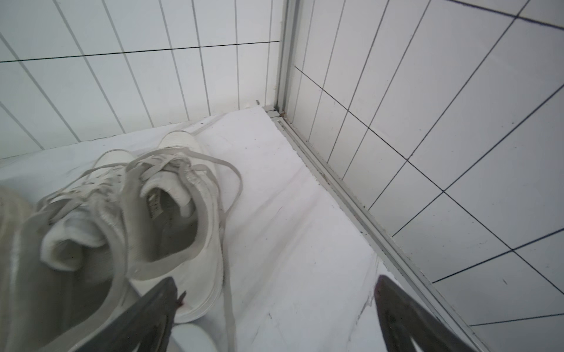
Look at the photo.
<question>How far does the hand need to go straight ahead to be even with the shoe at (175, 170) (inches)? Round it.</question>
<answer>5</answer>
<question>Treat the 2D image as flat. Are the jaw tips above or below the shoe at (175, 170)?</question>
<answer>Below</answer>
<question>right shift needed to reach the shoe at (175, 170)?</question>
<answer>No</answer>
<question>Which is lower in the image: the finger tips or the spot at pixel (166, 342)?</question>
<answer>The spot at pixel (166, 342)</answer>
